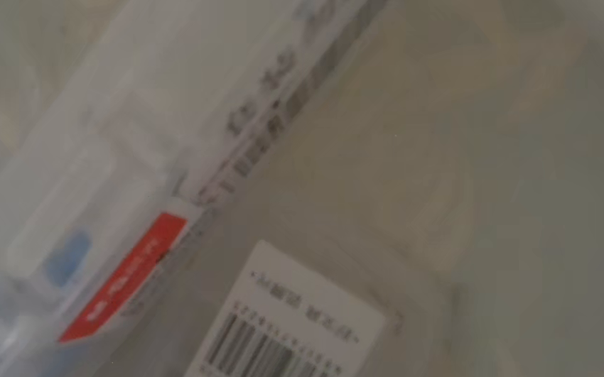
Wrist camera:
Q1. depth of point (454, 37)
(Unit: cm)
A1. 12.3

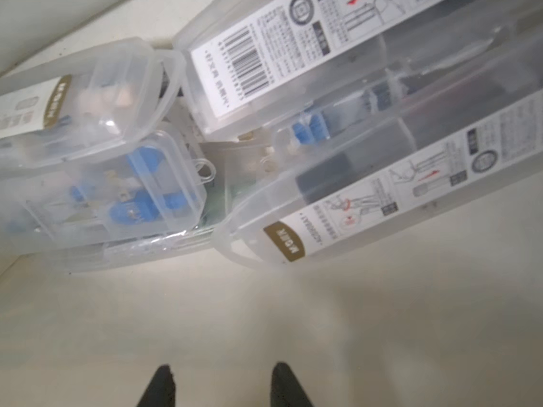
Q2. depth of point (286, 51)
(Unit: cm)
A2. 11.7

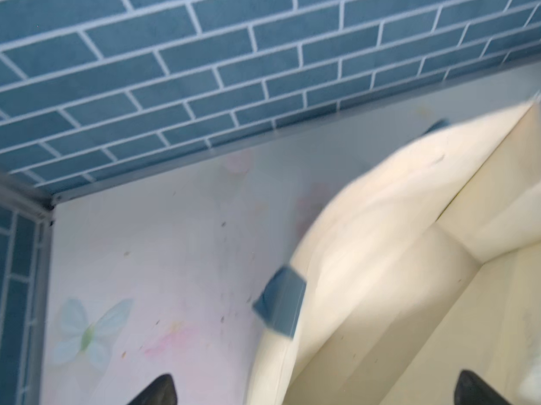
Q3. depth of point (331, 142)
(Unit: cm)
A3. 50.0

